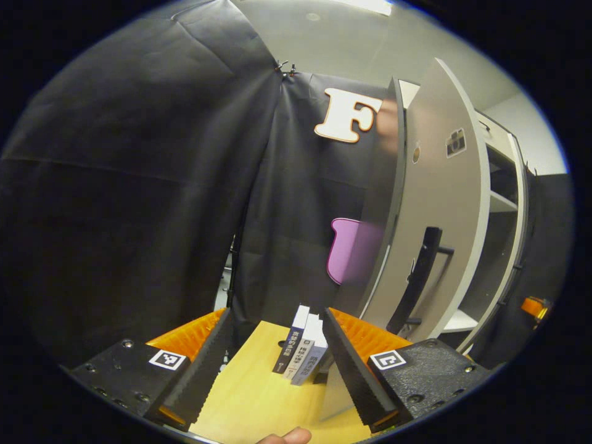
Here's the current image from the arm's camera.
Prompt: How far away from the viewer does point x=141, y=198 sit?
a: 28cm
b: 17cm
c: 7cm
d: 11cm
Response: a: 28cm

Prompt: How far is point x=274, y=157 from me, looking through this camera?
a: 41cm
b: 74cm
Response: b: 74cm

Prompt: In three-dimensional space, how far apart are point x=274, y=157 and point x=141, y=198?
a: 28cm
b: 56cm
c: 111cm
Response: b: 56cm

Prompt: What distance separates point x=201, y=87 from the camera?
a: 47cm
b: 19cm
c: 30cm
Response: c: 30cm

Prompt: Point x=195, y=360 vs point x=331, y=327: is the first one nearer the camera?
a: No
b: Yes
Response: b: Yes

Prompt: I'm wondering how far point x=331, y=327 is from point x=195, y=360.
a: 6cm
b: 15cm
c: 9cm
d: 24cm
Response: c: 9cm

